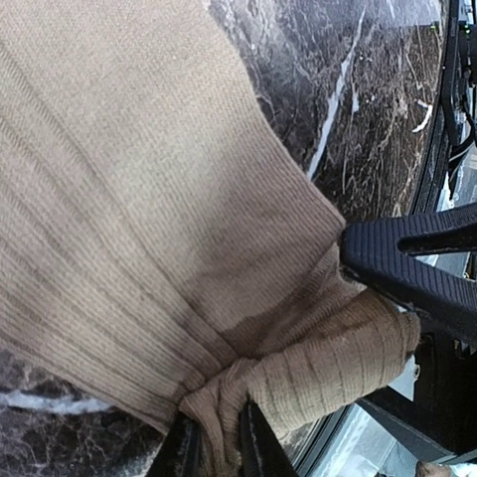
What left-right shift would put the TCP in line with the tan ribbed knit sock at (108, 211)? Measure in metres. 0.023 left
